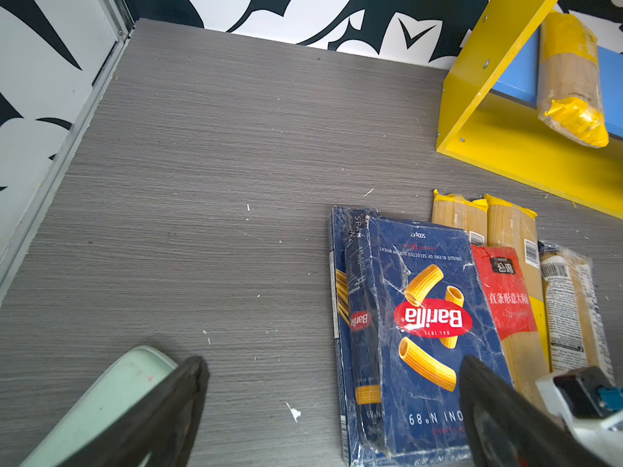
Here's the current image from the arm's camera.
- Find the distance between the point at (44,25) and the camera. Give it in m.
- 0.405 m.
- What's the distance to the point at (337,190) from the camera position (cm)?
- 40.9 cm.
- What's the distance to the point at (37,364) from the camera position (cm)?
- 29.0 cm.
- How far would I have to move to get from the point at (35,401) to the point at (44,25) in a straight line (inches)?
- 18.7 in.
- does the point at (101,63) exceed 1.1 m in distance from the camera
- Nope.
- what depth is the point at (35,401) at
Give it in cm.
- 27.9 cm.
